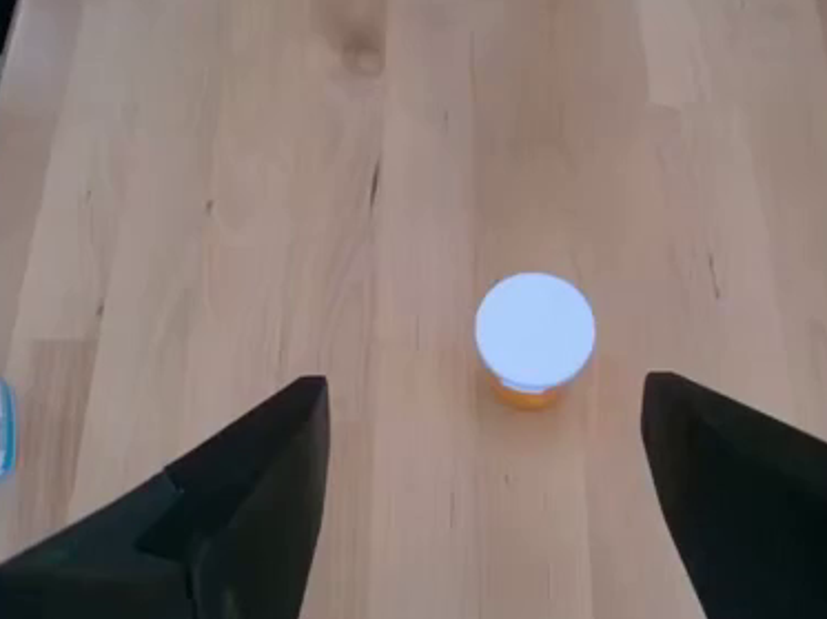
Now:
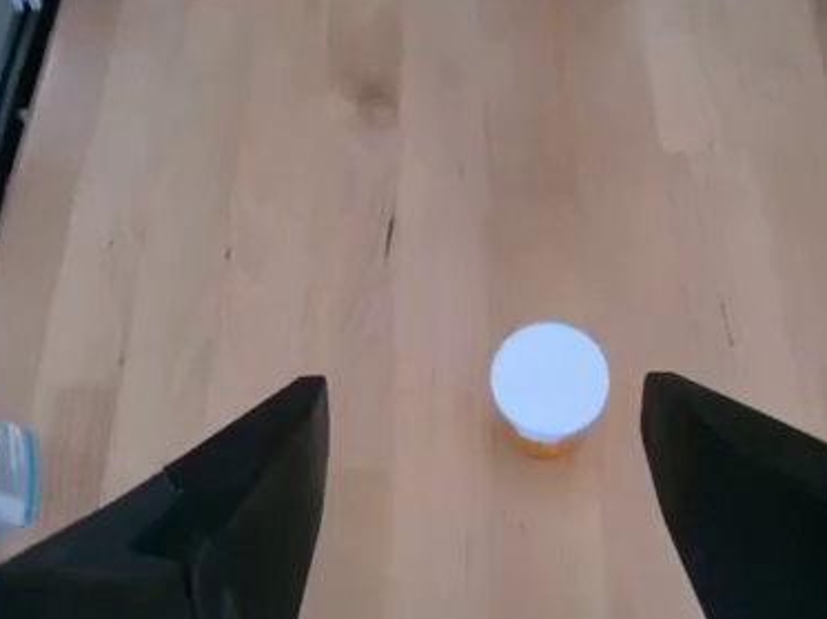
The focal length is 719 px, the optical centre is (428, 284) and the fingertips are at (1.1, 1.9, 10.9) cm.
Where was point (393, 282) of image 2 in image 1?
[378, 237]
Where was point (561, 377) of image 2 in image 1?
[546, 326]
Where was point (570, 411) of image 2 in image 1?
[556, 361]
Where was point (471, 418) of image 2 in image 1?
[455, 370]
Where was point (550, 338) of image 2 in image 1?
[536, 288]
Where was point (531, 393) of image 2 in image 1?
[516, 343]
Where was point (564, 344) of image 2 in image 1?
[550, 294]
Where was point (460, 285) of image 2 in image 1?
[445, 237]
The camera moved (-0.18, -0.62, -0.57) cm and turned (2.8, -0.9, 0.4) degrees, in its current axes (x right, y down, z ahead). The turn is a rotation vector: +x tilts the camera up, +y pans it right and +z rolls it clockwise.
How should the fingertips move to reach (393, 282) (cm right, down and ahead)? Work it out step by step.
Match in image 1: (378, 237)
Lens distortion: small, but the shift is too small to rely on once the turn is undone
Depth ~ 37.3 cm
Right of the camera = (x - centre x) * depth / focal length = (393 - 428) * 37.3 / 719 = -1.8 cm
Down from the camera = (y - centre y) * depth / focal length = (282 - 284) * 37.3 / 719 = -0.1 cm
From the fingertips = (right, down, depth) - fingertips = (-1.8, -0.1, 37.3) - (1.1, 1.9, 10.9) = (-2.9, -2.0, 26.4) cm
Would closing now pinch that exact spot? no
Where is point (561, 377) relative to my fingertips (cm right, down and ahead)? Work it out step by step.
Match in image 1: (546, 326)
Lens distortion: small, but the shift is too small to rely on once the turn is undone
Depth ~ 27.6 cm
Right of the camera = (x - centre x) * depth / focal length = (561 - 428) * 27.6 / 719 = 5.1 cm
Down from the camera = (y - centre y) * depth / focal length = (377 - 284) * 27.6 / 719 = 3.6 cm
From the fingertips = (right, down, depth) - fingertips = (5.1, 3.6, 27.6) - (1.1, 1.9, 10.9) = (4.0, 1.7, 16.7) cm
Would closing now pinch that exact spot? no
